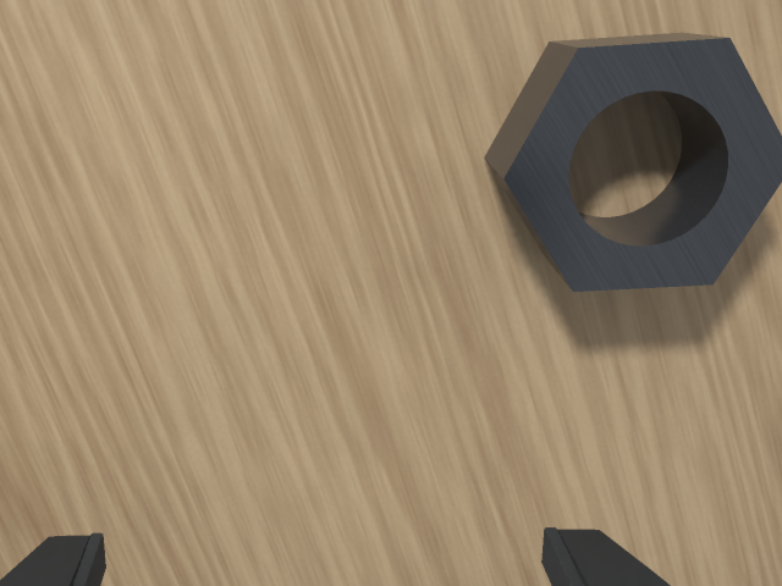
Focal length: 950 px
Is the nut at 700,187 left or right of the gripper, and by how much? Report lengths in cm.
right by 6.3 cm
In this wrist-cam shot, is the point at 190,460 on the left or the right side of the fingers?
left
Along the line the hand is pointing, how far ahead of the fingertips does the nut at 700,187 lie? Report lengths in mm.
42 mm
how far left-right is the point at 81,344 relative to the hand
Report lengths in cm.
left by 4.5 cm
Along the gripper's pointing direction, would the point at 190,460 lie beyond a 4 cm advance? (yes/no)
yes
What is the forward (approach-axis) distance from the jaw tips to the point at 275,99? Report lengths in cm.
5.8 cm
